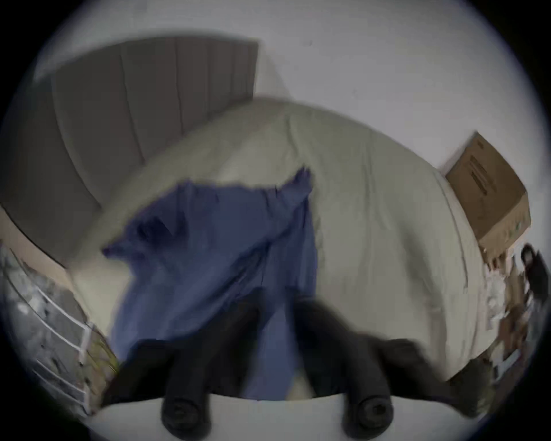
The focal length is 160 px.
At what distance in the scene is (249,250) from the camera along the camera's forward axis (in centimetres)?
19.0

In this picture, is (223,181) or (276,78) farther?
(276,78)

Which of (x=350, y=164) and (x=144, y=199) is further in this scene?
(x=350, y=164)

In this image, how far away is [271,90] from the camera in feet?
2.259

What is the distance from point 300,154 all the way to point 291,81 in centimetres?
74.1

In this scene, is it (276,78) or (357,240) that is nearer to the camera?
(357,240)

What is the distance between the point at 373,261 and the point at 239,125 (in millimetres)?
436

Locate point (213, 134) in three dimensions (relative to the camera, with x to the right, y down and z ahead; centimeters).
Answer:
(-15.1, -21.1, 34.2)

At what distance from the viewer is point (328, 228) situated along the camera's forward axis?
0.813 ft

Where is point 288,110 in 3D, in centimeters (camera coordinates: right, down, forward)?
(4.7, -41.2, 51.4)

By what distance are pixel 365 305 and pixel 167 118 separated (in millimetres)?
572

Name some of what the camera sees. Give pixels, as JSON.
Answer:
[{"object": "shirt", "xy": [208, 239]}]

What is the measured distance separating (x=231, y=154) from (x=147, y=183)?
0.578 feet

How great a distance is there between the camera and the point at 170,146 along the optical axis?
11.89 inches

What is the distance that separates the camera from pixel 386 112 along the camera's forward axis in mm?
678

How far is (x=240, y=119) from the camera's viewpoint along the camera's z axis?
40.9 centimetres

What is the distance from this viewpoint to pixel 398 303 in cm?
19.6

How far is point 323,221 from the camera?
0.254m
